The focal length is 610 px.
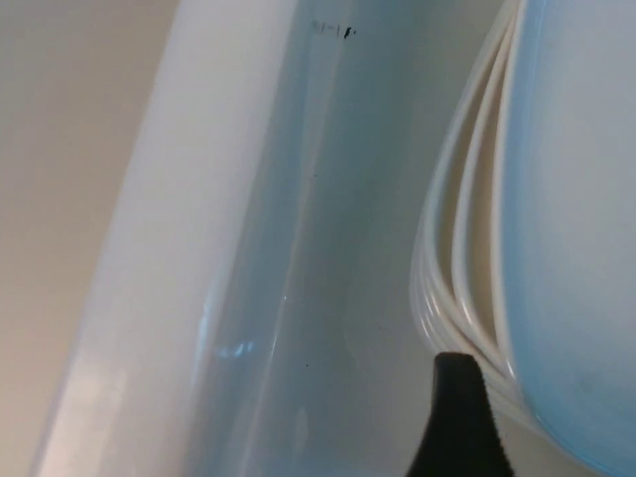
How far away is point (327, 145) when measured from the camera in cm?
25.3

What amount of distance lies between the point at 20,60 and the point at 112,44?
3.5cm

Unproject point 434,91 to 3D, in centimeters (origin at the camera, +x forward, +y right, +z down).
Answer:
(26.6, 5.2, -6.5)

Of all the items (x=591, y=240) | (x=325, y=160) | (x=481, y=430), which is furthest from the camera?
(x=325, y=160)

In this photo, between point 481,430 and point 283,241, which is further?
point 283,241

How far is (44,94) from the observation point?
249mm

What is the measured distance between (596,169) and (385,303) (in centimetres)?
9.2

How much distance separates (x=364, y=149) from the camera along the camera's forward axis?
0.837 feet

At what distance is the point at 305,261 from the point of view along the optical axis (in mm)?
239

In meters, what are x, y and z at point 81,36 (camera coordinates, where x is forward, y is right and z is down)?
(0.258, -0.096, -0.082)

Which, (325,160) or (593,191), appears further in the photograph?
(325,160)

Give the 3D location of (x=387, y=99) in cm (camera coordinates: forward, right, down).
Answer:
(26.3, 3.0, -6.0)

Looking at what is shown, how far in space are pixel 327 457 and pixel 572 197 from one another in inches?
5.00

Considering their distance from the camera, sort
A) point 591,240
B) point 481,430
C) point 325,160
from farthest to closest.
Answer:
point 325,160
point 591,240
point 481,430

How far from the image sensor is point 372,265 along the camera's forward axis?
0.241m

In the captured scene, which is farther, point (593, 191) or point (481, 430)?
point (593, 191)

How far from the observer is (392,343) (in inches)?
9.20

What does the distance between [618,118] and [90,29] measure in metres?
0.211

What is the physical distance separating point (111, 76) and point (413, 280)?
14.7 cm

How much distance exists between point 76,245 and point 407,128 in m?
0.140

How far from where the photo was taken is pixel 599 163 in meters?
0.211

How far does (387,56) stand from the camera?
0.269 meters

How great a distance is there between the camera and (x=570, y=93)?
0.715ft
